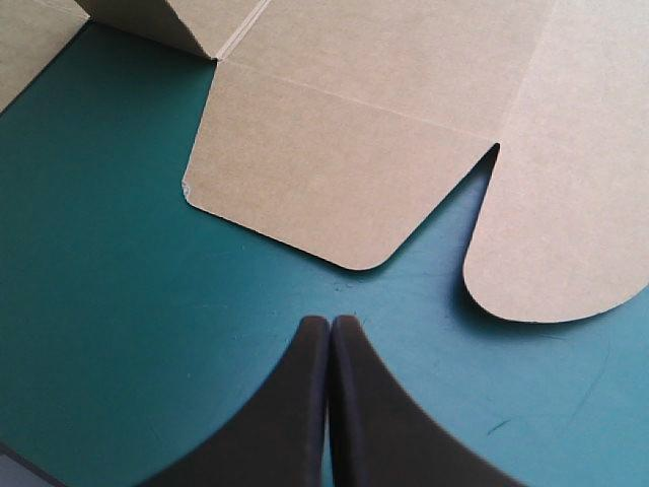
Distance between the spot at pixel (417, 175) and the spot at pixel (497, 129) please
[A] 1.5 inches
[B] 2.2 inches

B

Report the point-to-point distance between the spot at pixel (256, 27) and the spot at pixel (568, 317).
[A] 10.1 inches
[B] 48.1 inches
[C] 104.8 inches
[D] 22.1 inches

A

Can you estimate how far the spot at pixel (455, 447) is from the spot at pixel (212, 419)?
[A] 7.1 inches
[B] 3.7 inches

A

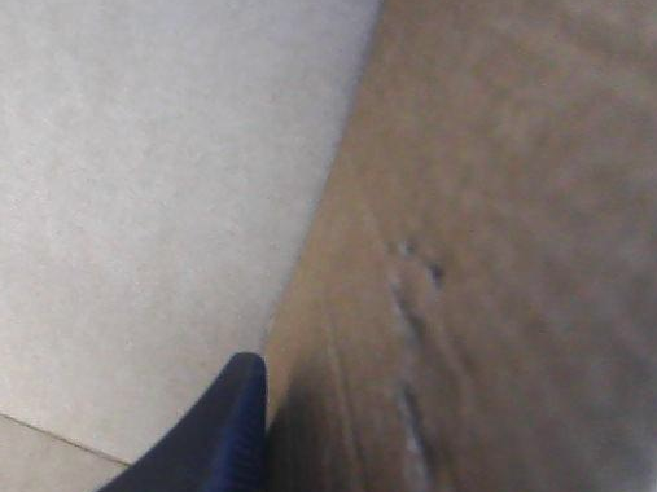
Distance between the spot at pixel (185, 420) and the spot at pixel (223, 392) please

0.4 inches

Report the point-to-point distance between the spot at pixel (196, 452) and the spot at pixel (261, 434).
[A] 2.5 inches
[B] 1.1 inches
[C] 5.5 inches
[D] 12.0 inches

B

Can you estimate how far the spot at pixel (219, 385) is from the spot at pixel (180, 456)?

0.8 inches

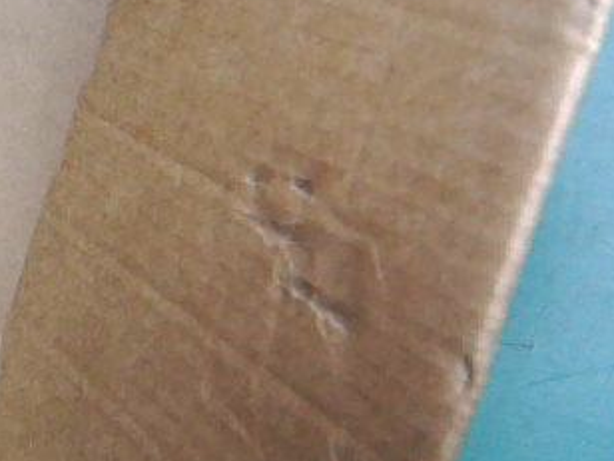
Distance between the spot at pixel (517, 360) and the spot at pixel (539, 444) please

0.8 inches

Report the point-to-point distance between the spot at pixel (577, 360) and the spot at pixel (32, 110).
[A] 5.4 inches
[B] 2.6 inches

A

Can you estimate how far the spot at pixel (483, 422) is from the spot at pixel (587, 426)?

0.9 inches

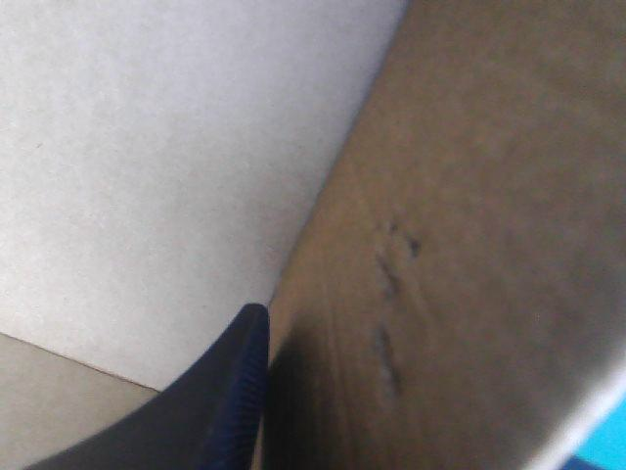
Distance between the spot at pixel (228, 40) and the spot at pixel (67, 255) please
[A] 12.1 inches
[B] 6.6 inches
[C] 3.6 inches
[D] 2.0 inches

C

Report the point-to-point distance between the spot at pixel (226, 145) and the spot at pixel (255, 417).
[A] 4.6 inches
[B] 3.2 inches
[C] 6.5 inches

B

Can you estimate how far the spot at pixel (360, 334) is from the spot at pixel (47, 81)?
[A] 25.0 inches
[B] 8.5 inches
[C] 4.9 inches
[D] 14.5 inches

C

